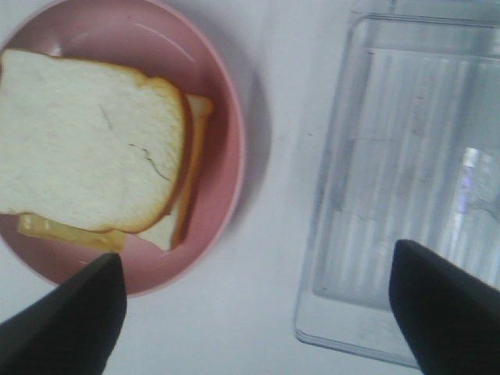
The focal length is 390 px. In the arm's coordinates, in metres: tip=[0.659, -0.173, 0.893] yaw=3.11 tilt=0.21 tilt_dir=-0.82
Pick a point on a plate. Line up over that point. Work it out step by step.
Plate: pixel (141, 34)
Where the gripper would land: (278, 172)
Gap right in the image ≈ -0.097 m
Gap up in the image ≈ 0.091 m
Image right, in the arm's axes = (cos(yaw), sin(yaw)) = (cos(3.11), sin(3.11)) = (-1.000, 0.032)
Image up, in the arm's axes = (-sin(yaw), cos(yaw)) = (-0.032, -1.000)
Move = gap right × image right + gap up × image up = -0.097 × (-1.000, 0.032) + 0.091 × (-0.032, -1.000) = (0.094, -0.094) m
Target = tip + move = (0.659, -0.173) + (0.094, -0.094) = (0.753, -0.267) m
Distance to move = √(0.094² + (-0.094)²) = 0.133 m
Lined up before the move (within 0.02 m)? 0.133 ≥ 0.02, so no
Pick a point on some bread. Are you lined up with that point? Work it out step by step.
Bread: pixel (94, 132)
Where the gripper would land: (278, 172)
Gap right in the image ≈ -0.108 m
Gap up in the image ≈ 0.029 m
Image right, in the arm's axes = (cos(yaw), sin(yaw)) = (cos(3.11), sin(3.11)) = (-1.000, 0.032)
Image up, in the arm's axes = (-sin(yaw), cos(yaw)) = (-0.032, -1.000)
Move = gap right × image right + gap up × image up = -0.108 × (-1.000, 0.032) + 0.029 × (-0.032, -1.000) = (0.107, -0.032) m
Target = tip + move = (0.659, -0.173) + (0.107, -0.032) = (0.766, -0.205) m
Distance to move = √(0.107² + (-0.032)²) = 0.112 m
Lined up (within 0.02 m)? 0.112 ≥ 0.02, so no
